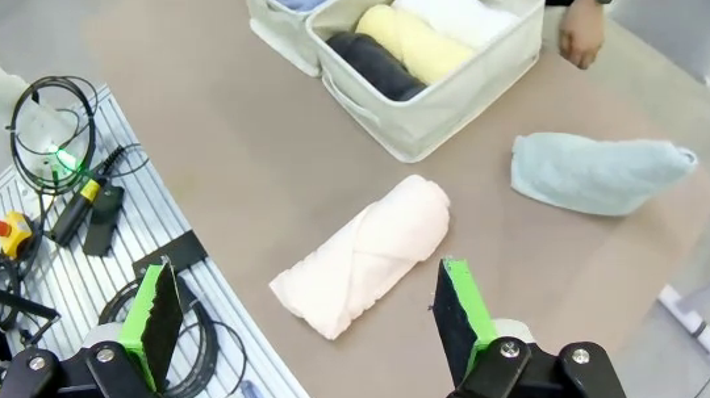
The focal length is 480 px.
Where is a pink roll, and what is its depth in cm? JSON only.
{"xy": [342, 279], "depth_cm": 50.8}
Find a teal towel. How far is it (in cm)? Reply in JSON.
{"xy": [567, 171], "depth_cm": 50.2}
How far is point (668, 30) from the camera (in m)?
1.64
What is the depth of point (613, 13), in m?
1.76
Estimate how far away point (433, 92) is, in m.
0.54
